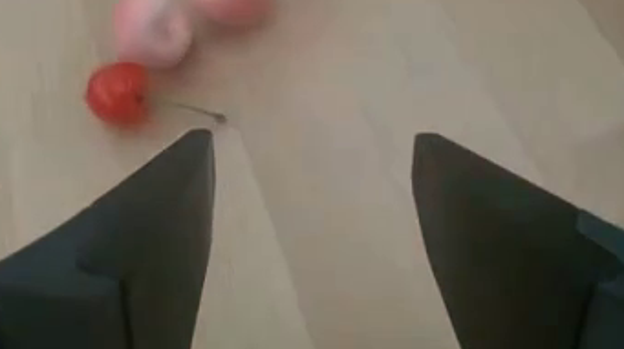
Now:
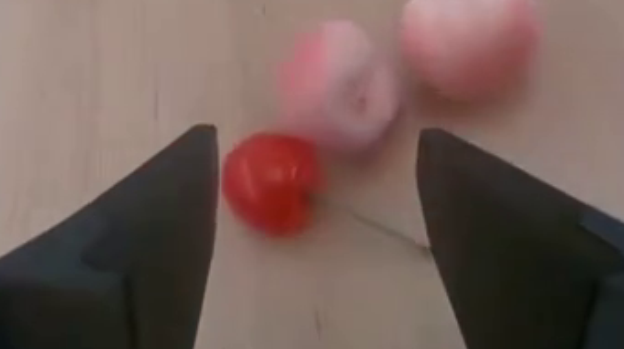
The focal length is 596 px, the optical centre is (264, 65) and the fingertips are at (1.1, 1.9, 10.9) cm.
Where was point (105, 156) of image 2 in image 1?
[3, 106]
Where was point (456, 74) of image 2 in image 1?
[222, 10]
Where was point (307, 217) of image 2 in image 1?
[143, 110]
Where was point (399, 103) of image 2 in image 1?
[193, 33]
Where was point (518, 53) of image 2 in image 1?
out of view
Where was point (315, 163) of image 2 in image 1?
[144, 77]
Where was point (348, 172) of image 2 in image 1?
[168, 83]
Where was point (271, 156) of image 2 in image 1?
[115, 76]
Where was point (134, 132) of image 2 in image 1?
[22, 85]
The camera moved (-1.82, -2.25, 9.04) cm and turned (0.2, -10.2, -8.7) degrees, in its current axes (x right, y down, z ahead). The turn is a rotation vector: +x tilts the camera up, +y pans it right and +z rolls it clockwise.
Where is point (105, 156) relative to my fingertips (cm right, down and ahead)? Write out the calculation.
In image 1: (3, 106)
Lens distortion: small
Without the rotation = (3, 106) rotated by (-0.2, 10.2, 8.7) degrees = (118, 76)
Shift in y = 76 − 156 = -80 px
Pixels from centre = 76 − 65 = 11 px
Depth = (focal length × move down − pixels from centre × move ahead) / shift = (596 × (-2.25) − 11 × 9.04) / (-80) = (-1341 − 99.44) / (-80) = -1440.44 / (-80) = 18.0 cm
Right of the camera = (x − centre x) × depth / focal length = (105 − 264) × 18.0 / 596 = -4.8 cm
Down from the camera = (y − centre y) × depth / focal length = (156 − 65) × 18.0 / 596 = 2.7 cm
From the fingertips = (right, down, depth) − fingertips = (-4.8, 2.7, 18.0) − (1.1, 1.9, 10.9) = (-5.9, 0.8, 7.1) cm
Between the fingers? no
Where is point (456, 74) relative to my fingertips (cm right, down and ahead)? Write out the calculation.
In image 1: (222, 10)
Lens distortion: small
Without the rotation = (222, 10) rotated by (-0.2, 10.2, 8.7) degrees = (337, 14)
Shift in x = 337 − 456 = -119 px
Pixels from centre = 337 − 264 = 73 px
Depth = (focal length × move right − pixels from centre × move ahead) / shift = (596 × (-1.82) − 73 × 9.04) / (-119) = (-1084.72 − 659.92) / (-119) = -1744.64 / (-119) = 14.7 cm
Right of the camera = (x − centre x) × depth / focal length = (456 − 264) × 14.7 / 596 = 4.7 cm
Down from the camera = (y − centre y) × depth / focal length = (74 − 65) × 14.7 / 596 = 0.2 cm
From the fingertips = (right, down, depth) − fingertips = (4.7, 0.2, 14.7) − (1.1, 1.9, 10.9) = (3.6, -1.7, 3.8) cm
Between the fingers? no
